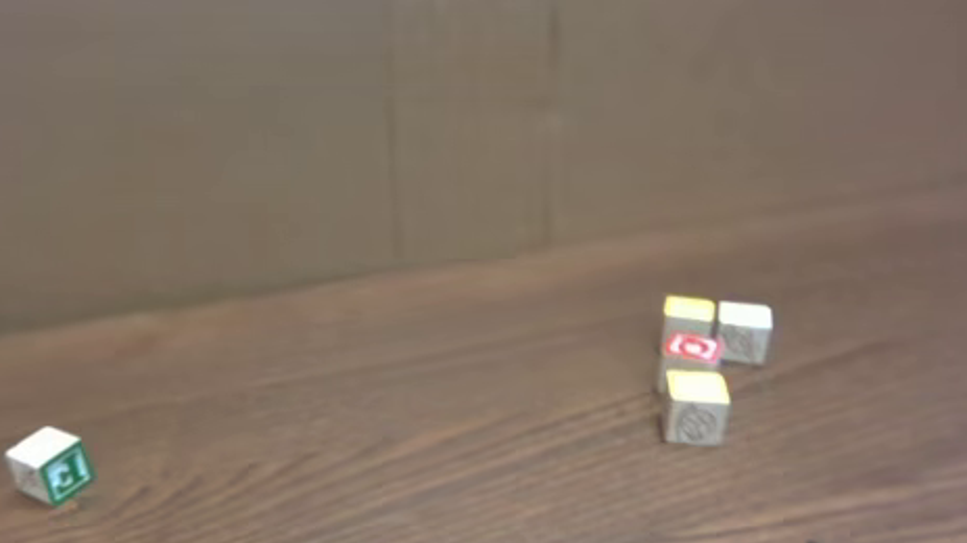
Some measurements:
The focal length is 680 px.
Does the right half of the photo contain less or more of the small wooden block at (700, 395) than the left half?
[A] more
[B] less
[A]
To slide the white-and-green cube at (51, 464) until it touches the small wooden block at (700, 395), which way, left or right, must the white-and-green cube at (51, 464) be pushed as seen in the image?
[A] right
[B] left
[A]
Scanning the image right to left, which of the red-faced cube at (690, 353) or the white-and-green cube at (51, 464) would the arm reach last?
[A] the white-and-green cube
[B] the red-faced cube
[A]
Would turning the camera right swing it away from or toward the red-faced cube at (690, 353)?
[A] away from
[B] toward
[B]
